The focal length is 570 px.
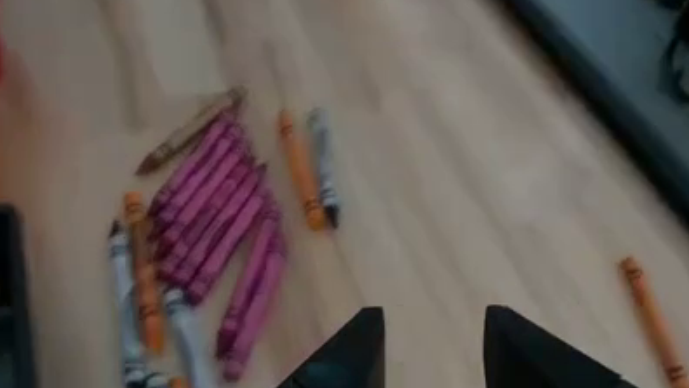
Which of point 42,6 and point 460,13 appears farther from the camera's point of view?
point 460,13

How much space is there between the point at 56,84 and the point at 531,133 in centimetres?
30.4

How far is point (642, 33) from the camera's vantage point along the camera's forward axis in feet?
7.084

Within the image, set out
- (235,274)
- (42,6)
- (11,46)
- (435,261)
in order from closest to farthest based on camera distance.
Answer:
(235,274), (435,261), (11,46), (42,6)

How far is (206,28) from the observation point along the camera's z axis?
1.335 feet

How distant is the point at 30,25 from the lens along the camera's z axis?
0.381m

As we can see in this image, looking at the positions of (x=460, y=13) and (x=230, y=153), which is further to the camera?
(x=460, y=13)

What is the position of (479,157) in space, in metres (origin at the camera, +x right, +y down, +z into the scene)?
(0.088, -0.024, 0.366)

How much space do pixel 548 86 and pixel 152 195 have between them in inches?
11.76

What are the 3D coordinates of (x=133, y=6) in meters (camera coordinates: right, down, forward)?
(-0.146, -0.130, 0.411)

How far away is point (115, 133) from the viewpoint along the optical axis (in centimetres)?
33.0

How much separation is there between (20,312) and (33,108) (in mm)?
171

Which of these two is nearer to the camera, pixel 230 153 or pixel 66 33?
pixel 230 153

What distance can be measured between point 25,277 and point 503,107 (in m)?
0.315

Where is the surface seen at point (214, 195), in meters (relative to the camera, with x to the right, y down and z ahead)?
(-0.068, 0.001, 0.306)

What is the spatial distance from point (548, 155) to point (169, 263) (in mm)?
253

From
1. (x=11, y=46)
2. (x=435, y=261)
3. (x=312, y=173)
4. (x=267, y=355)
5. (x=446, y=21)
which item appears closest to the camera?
(x=267, y=355)

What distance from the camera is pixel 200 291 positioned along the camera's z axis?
0.872 feet

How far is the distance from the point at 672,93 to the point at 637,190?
73.20 inches

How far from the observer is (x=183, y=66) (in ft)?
1.237

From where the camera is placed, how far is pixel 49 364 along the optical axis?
0.238 meters

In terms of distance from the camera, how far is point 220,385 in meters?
0.243

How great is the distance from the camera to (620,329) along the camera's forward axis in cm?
29.3
